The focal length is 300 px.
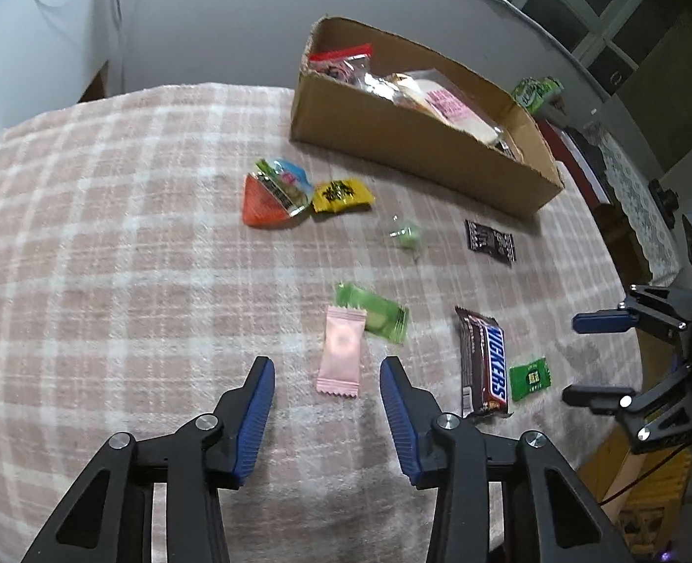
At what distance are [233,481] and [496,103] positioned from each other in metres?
0.431

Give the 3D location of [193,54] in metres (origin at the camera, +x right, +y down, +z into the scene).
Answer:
(-0.324, -0.500, 0.460)

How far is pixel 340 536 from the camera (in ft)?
0.387

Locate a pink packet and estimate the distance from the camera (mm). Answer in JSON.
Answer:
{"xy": [341, 353], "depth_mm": 159}

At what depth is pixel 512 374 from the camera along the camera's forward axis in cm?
19.1

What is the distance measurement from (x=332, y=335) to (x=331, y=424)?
0.048 m

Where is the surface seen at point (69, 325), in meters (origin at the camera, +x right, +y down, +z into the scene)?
(-0.153, 0.024, 0.114)

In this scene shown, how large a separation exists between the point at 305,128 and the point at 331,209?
0.230ft

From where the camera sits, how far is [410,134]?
0.196m

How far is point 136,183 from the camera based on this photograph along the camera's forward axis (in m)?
0.159

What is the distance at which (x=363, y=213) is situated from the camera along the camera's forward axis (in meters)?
0.207

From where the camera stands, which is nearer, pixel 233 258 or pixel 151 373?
pixel 151 373

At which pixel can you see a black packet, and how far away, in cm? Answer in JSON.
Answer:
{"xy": [489, 247], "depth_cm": 22.8}

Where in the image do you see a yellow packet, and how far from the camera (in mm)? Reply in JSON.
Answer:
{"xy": [341, 195], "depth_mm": 195}

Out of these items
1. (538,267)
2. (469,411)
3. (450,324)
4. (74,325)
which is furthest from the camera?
(538,267)

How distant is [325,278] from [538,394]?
19.2 centimetres

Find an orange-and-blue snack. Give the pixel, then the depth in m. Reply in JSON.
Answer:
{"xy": [274, 195], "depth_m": 0.171}

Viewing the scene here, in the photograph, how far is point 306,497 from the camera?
0.123 m

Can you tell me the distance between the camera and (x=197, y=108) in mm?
199

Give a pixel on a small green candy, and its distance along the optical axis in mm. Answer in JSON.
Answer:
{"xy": [407, 235], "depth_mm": 199}

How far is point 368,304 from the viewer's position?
0.583 ft

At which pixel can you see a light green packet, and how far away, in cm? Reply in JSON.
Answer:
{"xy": [373, 311], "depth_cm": 17.7}

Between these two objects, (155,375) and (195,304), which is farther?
(195,304)
